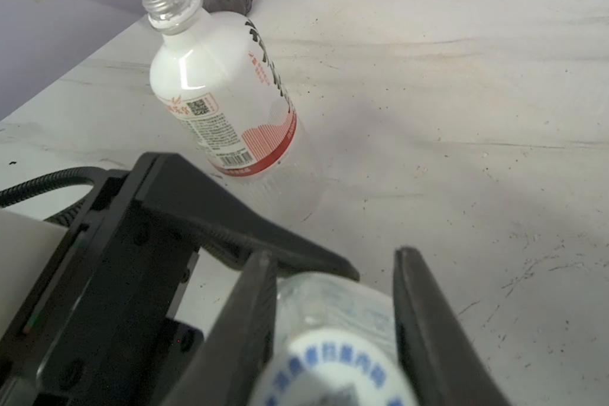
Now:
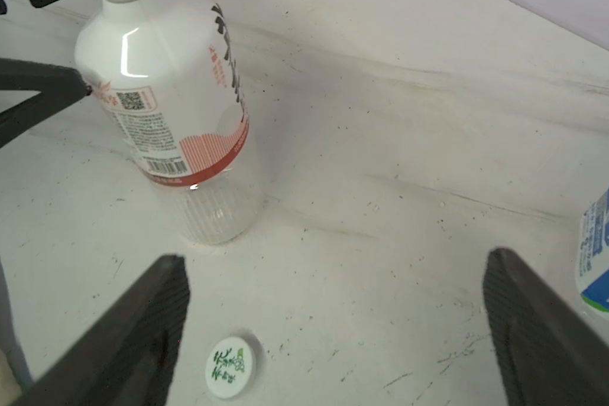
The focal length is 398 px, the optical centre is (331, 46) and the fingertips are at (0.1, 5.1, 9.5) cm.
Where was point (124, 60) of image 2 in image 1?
[184, 77]
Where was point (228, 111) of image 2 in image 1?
[275, 104]
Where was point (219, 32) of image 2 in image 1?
[254, 41]
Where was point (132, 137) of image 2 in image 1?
[204, 139]
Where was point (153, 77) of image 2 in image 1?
[210, 86]
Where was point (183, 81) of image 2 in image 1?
[234, 84]
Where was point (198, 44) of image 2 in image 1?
[239, 52]
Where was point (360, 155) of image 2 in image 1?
[403, 128]
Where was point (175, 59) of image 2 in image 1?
[224, 68]
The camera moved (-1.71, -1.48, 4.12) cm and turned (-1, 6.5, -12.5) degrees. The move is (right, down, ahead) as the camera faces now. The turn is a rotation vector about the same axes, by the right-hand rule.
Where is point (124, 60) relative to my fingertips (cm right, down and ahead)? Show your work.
Same point in image 1: (184, 77)
Lens distortion: small, but non-square pixels can throw off triangulation
Estimated depth ≈ 18.1 cm
Right of the camera = (x - centre x) × depth / focal length = (124 - 331) × 18.1 / 398 = -9.4 cm
Down from the camera = (y - centre y) × depth / focal length = (60 - 46) × 18.1 / 398 = 0.6 cm
From the fingertips = (right, down, depth) - fingertips = (-9.4, 0.6, 18.1) - (0.1, 5.1, 9.5) = (-9.5, -4.5, 8.6) cm
Would the fingertips close on that exact spot? no
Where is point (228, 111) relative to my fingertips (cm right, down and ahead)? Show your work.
Same point in image 1: (275, 104)
Lens distortion: small
With the camera's turn undone = (275, 104) rotated by (1, -6.5, 12.5) degrees = (218, 80)
Parallax in y = 80 - 111 = -31 px
Pixels from centre = 80 - 46 = 34 px
Depth = (focal length × move down - pixels from centre × move ahead) / parallax = (398 × (-1.48) - 34 × 4.12) / (-31) = (-589.04 - 140.08) / (-31) = -729.12 / (-31) = 23.5 cm
Right of the camera ≈ -6.1 cm
Down from the camera ≈ 3.6 cm
From the fingertips = (right, down, depth) - fingertips = (-6.1, 3.6, 23.5) - (0.1, 5.1, 9.5) = (-6.2, -1.5, 14.0) cm
Would the fingertips close on that exact spot? no
